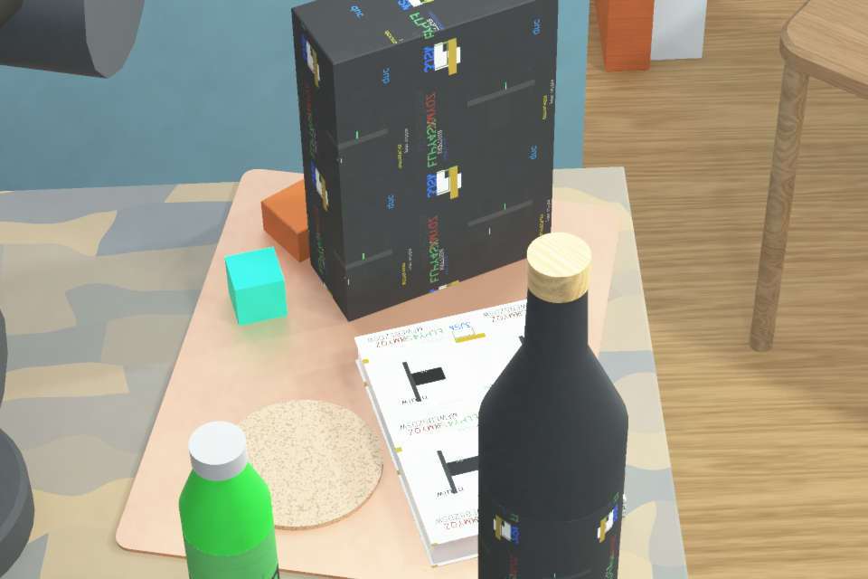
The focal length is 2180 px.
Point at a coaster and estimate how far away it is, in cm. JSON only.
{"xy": [313, 461], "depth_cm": 132.0}
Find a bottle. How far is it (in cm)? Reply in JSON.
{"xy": [552, 436], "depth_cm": 106.4}
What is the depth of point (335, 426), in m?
1.34
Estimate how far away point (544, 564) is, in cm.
112.2
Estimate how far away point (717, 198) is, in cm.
277.5
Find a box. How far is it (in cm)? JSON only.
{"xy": [423, 140], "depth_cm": 133.2}
